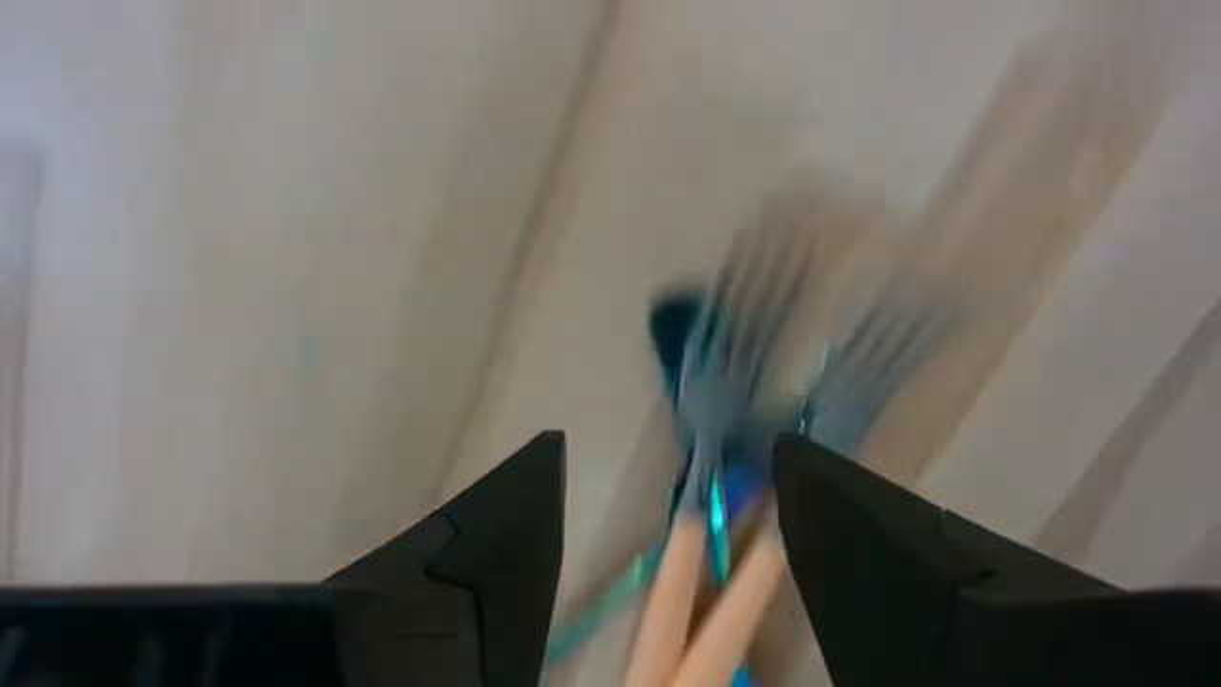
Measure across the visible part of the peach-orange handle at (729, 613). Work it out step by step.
Physical span ~ 1.7 cm
Endpoints: (714, 605), (754, 627)
Span in the image = sqrt((754 - 714)**2 + (627 - 605)**2) = 46 px
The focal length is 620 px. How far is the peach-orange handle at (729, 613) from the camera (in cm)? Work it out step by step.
Depth = focal length * physical span / span in the image = 620 * 1.7 / 46 = 22.9 cm
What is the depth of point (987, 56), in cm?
15.6
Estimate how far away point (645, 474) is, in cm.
20.2
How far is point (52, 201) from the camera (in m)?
0.19
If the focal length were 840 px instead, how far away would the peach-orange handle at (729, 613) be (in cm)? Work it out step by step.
Depth = focal length * physical span / span in the image = 840 * 1.7 / 46 = 31.0 cm
